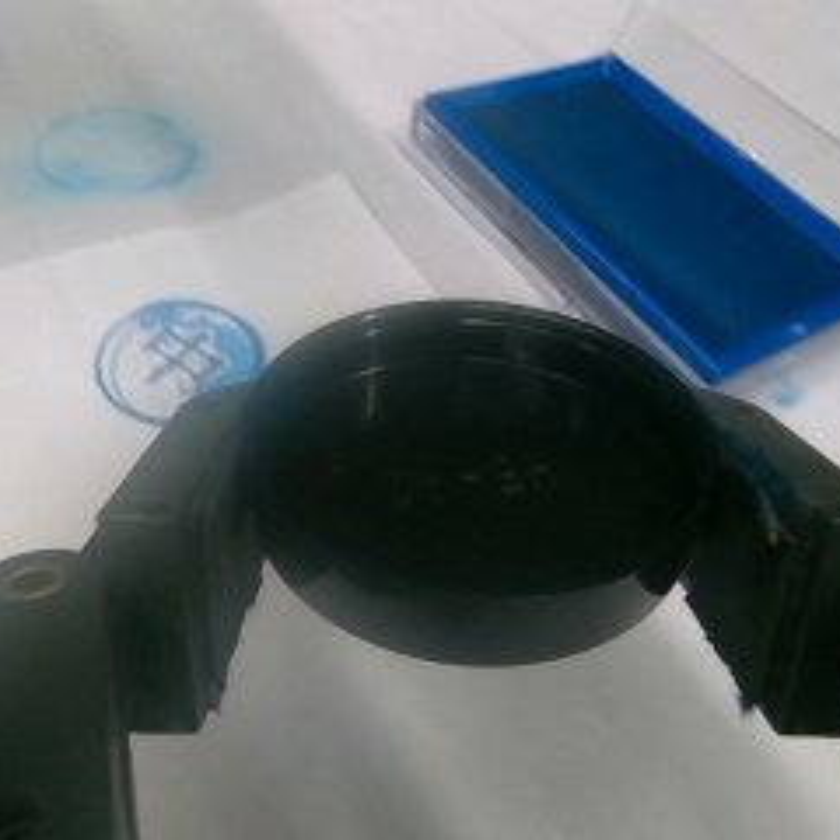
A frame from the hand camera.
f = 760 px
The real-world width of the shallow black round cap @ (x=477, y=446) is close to 52 mm.
